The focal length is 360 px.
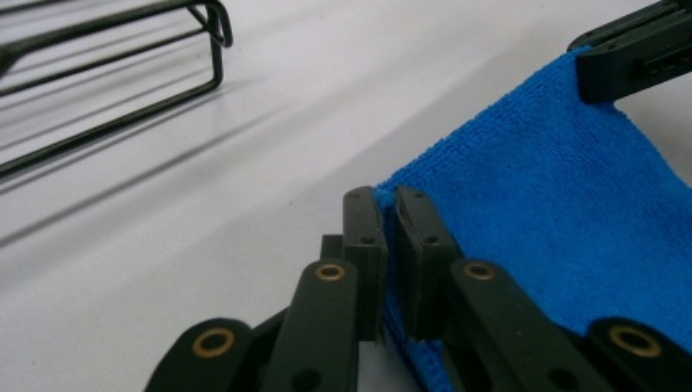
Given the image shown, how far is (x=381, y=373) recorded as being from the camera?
0.10 metres

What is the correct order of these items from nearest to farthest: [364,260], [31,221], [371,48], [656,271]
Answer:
[364,260]
[31,221]
[656,271]
[371,48]

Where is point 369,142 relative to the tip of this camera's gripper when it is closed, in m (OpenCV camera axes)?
(0.001, -0.033, 0.055)

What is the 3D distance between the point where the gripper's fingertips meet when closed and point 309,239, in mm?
35

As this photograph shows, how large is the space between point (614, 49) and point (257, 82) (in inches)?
5.99

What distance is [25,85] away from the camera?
0.15 metres

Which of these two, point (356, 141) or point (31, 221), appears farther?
point (356, 141)

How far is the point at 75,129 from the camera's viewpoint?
140 mm

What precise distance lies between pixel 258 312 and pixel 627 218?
155 mm

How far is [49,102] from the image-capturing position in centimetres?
14.5

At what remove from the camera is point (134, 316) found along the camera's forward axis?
0.369 ft

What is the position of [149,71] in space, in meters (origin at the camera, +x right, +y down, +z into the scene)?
(-0.091, -0.058, 0.163)

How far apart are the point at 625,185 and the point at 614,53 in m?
0.06

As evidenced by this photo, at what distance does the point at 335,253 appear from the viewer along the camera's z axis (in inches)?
3.36

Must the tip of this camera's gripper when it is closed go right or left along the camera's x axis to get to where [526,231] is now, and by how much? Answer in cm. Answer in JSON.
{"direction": "right", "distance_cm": 6.2}

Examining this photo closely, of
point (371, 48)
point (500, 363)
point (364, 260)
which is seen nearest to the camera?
point (500, 363)

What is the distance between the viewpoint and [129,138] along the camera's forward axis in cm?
14.4

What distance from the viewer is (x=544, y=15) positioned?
268 mm

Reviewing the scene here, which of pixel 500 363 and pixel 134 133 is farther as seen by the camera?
pixel 134 133

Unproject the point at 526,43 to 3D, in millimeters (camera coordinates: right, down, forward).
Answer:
(124, -106, 243)

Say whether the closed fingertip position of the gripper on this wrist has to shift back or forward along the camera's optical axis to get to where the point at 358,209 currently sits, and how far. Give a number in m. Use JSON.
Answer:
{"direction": "back", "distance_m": 0.020}

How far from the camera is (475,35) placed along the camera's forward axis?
0.23 metres

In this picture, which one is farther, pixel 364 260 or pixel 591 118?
pixel 591 118

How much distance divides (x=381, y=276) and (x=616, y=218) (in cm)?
12.7

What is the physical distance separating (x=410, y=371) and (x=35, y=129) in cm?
16.3

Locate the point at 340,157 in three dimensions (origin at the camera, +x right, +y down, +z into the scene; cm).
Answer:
(-0.3, -1.7, 16.1)

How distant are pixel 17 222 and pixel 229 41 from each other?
101mm
